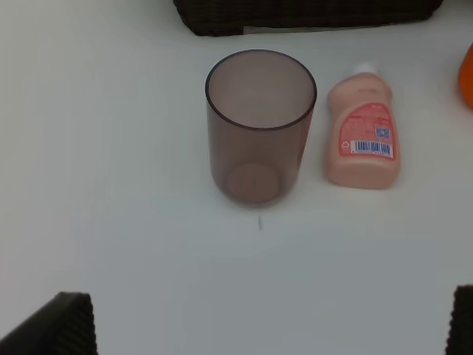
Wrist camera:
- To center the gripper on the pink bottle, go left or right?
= right
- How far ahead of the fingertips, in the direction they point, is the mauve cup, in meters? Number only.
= 0.262
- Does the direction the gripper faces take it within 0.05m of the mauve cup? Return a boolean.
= true
